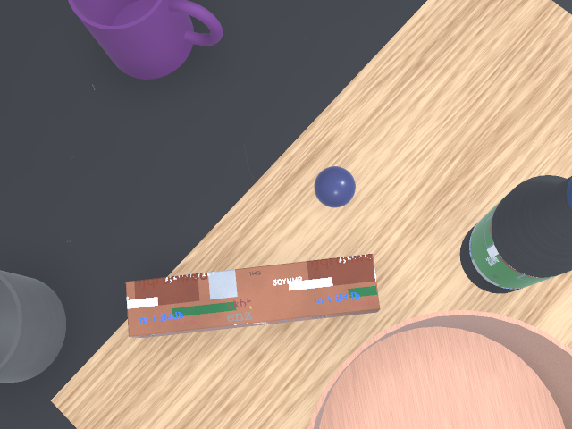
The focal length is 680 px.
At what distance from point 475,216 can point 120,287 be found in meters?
0.297

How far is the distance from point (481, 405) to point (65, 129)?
41.3 cm

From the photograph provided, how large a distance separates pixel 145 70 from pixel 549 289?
1.235ft

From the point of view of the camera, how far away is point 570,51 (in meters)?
0.569

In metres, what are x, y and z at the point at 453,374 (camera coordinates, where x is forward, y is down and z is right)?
(0.520, 0.123, 0.129)

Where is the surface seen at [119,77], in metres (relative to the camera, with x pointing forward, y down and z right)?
(0.597, -0.121, -0.147)

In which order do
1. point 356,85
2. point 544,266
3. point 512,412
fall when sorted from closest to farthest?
point 544,266 → point 512,412 → point 356,85

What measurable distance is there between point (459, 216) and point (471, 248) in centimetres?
5.9

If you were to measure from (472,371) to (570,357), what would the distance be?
0.114 metres

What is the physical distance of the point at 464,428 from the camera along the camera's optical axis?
0.512 meters

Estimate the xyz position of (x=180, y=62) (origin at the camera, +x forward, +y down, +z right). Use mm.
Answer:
(591, -133, -92)

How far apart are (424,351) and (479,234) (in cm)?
11.2

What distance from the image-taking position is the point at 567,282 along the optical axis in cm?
53.1

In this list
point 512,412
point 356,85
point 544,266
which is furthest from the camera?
point 356,85

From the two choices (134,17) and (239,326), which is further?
(134,17)

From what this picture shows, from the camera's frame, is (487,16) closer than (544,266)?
No

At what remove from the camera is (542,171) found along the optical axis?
551 millimetres

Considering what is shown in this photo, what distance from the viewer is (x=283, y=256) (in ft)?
1.815

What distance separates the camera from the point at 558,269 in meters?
0.395

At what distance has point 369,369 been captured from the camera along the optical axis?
526 mm

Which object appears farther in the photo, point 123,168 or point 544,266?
point 123,168

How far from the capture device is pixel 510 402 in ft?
1.683

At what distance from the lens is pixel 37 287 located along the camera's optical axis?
0.532 m
